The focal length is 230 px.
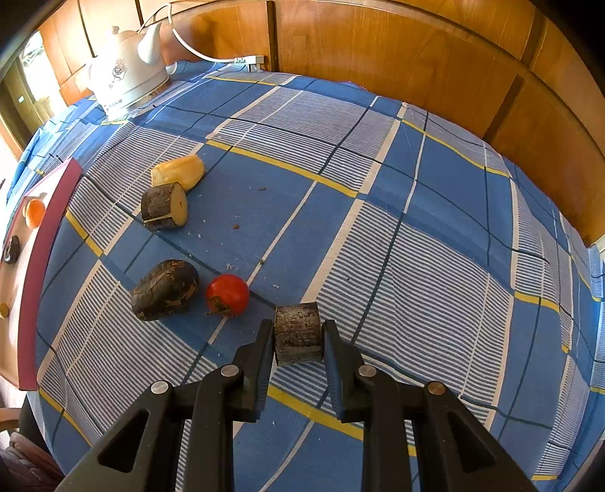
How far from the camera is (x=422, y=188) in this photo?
7.27 inches

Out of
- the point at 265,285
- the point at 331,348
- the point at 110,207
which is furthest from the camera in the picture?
the point at 110,207

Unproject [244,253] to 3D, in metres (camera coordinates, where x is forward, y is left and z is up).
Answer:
(0.160, 0.037, 0.008)

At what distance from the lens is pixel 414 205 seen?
177mm

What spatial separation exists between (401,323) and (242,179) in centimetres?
16.7

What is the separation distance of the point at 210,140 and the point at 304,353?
22.3cm

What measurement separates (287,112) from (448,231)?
0.702ft

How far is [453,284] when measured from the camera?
149 mm

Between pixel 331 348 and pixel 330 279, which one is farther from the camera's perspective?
pixel 330 279

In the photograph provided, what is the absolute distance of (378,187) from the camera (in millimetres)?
183

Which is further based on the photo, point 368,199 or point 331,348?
point 368,199

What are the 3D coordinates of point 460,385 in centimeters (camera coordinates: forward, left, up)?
(11.7, -11.5, -8.6)

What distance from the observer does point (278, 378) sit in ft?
0.411

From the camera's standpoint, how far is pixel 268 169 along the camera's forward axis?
19.1 centimetres

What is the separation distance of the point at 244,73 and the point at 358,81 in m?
0.193

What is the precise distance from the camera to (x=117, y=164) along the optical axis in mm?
198

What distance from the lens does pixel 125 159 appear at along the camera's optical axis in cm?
20.3
